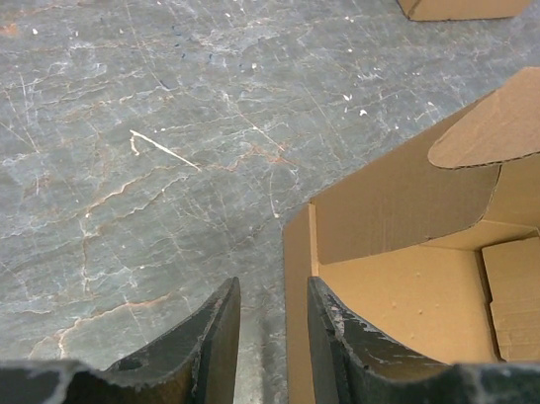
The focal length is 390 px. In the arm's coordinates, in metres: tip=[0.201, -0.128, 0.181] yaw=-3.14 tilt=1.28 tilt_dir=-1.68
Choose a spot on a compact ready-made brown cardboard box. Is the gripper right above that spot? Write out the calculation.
Compact ready-made brown cardboard box: pixel (414, 234)
Spot straight below the gripper: (196, 338)
Offset right in the picture ≈ 0.075 m
Offset up in the picture ≈ 0.032 m
Picture right, in the arm's axes = (cos(yaw), sin(yaw)) = (cos(-3.14), sin(-3.14)) = (-1.000, -0.002)
Picture up, in the arm's axes = (-sin(yaw), cos(yaw)) = (0.002, -1.000)
Move = offset right × picture right + offset up × picture up = 0.075 × (-1.000, -0.002) + 0.032 × (0.002, -1.000) = (-0.075, -0.032) m
Goal = tip + move = (0.201, -0.128) + (-0.075, -0.032) = (0.126, -0.160) m
Length of the move = √((-0.075)² + (-0.032)²) = 0.082 m
Lined up (within 0.02 m)? 0.082 ≥ 0.02, so no
